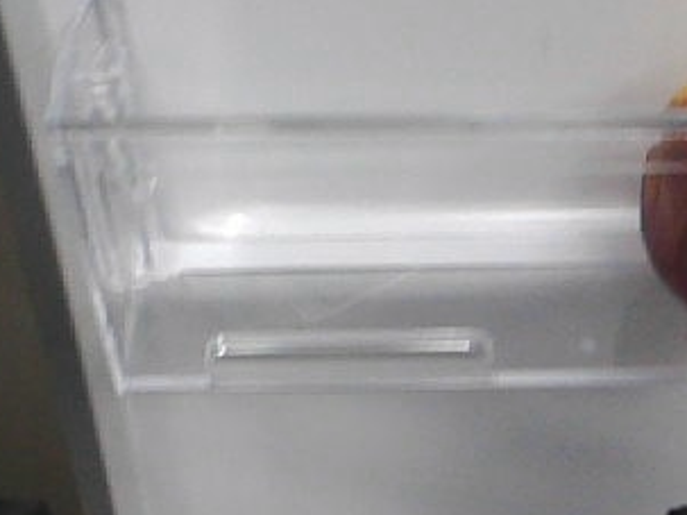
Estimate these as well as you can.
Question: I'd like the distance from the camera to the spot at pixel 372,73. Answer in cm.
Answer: 33.6 cm.

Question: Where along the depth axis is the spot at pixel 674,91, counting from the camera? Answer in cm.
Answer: 34.3 cm.

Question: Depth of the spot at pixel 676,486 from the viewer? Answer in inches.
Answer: 17.4 in.

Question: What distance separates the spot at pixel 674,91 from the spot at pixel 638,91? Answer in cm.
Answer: 1.1 cm.

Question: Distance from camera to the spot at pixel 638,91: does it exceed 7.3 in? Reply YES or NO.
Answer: YES.

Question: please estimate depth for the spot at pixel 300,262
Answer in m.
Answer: 0.358 m.

